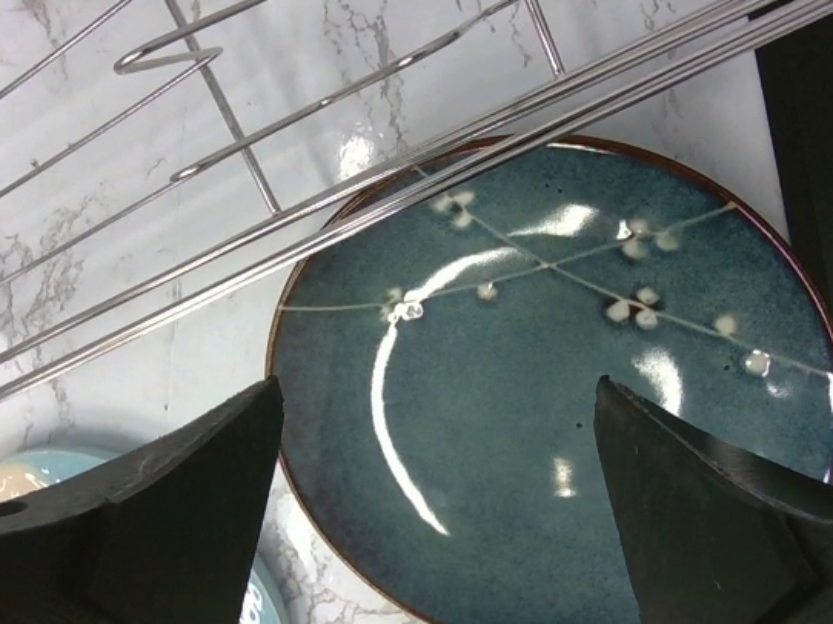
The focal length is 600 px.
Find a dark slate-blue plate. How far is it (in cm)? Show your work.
Pixel: (444, 341)
Opposite edges: (319, 527), (810, 286)
Size in the image = √((810 − 319)² + (527 − 286)²) = 547 px
True size ≈ 21.0 cm
Distance from the camera = focal length × true size / size in the image = 600 × 21.0 / 547 = 23.0 cm
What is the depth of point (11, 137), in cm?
26.2
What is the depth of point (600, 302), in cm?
22.0
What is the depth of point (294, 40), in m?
0.223
